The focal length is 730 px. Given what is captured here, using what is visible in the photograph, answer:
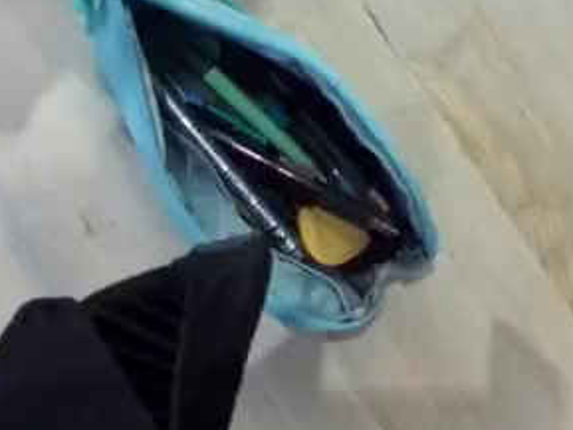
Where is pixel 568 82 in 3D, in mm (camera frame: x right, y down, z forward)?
(185, -89, 455)

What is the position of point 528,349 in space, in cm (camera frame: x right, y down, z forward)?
(14.8, 8.4, 42.9)

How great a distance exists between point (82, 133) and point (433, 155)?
20.7 centimetres

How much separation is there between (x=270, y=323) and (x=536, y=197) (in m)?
0.183

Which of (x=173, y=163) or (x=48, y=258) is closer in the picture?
(x=173, y=163)

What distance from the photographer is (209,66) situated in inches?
16.19

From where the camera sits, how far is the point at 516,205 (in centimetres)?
44.3

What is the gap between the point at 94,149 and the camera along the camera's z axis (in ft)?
1.470

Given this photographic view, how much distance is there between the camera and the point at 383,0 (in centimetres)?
46.3

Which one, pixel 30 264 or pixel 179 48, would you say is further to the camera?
pixel 30 264

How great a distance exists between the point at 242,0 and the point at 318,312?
0.690ft

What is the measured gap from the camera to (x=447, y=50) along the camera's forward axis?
0.458 m

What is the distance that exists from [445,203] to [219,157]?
0.462 feet

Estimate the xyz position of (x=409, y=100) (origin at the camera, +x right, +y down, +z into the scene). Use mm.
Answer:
(77, -73, 453)

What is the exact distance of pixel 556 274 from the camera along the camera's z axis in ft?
1.431

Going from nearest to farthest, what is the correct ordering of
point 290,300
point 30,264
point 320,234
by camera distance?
1. point 290,300
2. point 320,234
3. point 30,264

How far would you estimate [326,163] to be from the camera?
16.05 inches

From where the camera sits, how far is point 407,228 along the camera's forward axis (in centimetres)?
39.3

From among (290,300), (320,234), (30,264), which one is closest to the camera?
(290,300)

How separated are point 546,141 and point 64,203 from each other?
29.3 centimetres

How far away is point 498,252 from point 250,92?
17.8 centimetres

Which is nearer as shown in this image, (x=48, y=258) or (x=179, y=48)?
(x=179, y=48)

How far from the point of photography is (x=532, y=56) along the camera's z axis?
1.502ft
